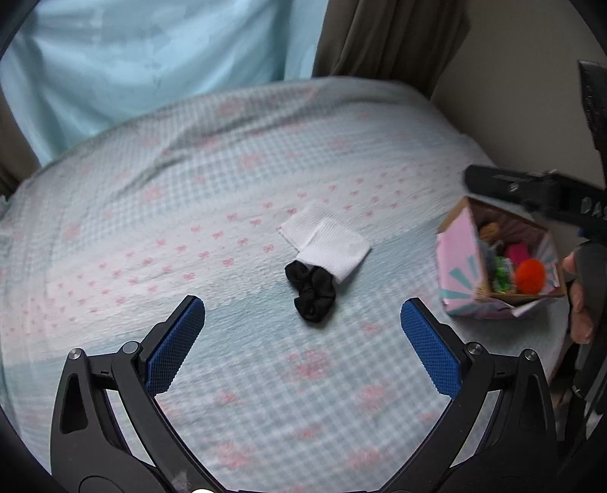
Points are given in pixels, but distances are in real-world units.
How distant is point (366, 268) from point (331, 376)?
166 mm

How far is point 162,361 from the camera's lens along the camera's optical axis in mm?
65

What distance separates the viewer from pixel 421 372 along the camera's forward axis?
0.854 feet

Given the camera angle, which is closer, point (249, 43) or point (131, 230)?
point (131, 230)

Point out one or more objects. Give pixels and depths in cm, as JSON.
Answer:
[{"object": "black scrunchie", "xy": [311, 294], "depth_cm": 29.0}, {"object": "white cloth", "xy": [329, 247], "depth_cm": 34.7}, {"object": "bed", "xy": [227, 171], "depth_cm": 40.3}]

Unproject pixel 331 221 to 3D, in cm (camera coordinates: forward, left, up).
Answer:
(37.3, -4.5, 1.9)

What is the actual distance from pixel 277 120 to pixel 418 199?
351mm

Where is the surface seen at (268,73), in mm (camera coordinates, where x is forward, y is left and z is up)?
(747, 138, 622)

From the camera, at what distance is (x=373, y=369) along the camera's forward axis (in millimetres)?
262

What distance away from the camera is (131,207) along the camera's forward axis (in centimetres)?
33.7

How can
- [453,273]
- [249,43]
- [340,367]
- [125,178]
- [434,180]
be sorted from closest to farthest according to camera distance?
[340,367]
[453,273]
[125,178]
[434,180]
[249,43]

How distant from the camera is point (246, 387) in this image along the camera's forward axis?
23.4cm

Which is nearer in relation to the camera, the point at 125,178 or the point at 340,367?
the point at 340,367

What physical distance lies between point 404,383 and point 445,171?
1.606 feet

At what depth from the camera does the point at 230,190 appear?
0.38 meters

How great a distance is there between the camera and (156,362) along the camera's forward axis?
6.1 centimetres

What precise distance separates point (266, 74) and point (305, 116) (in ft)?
1.45

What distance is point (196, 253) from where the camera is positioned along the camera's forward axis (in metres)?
0.32
